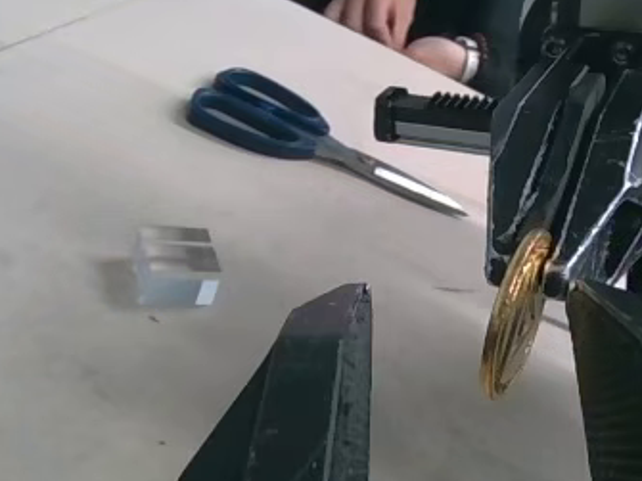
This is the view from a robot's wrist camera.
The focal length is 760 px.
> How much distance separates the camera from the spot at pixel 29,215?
About 33.4 cm
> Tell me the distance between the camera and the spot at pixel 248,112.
About 45.8 cm
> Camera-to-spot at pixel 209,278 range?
About 31.4 cm
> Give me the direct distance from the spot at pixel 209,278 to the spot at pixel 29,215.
About 8.3 cm
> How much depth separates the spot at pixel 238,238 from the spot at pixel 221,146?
About 6.4 cm
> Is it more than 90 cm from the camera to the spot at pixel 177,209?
No
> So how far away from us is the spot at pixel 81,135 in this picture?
About 39.7 cm
